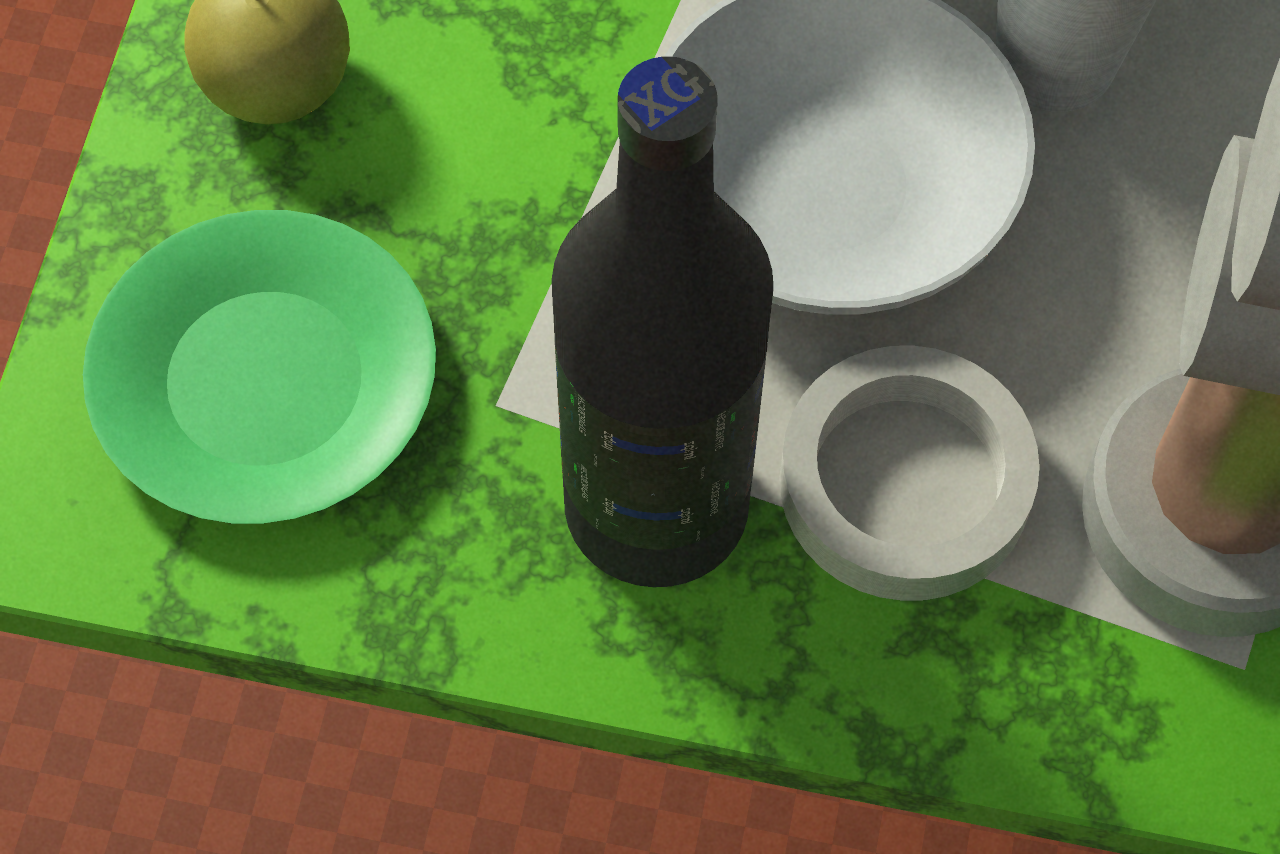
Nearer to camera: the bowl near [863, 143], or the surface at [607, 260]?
In the depth comparison of the bowl near [863, 143] and the surface at [607, 260], the closer one is the surface at [607, 260].

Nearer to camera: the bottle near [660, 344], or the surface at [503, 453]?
In the depth comparison of the bottle near [660, 344] and the surface at [503, 453], the closer one is the bottle near [660, 344].

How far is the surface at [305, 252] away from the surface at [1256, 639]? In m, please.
The surface at [305, 252] and the surface at [1256, 639] are 0.424 meters apart.

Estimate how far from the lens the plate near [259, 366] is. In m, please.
The scene depth at the plate near [259, 366] is 1.030 meters.

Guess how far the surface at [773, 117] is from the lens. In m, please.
The camera is separated from the surface at [773, 117] by 1.082 meters.

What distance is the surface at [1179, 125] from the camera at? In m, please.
The surface at [1179, 125] is at a depth of 1.087 meters.

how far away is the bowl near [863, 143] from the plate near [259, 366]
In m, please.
The straight-line distance between the plate near [259, 366] and the bowl near [863, 143] is 0.280 meters.

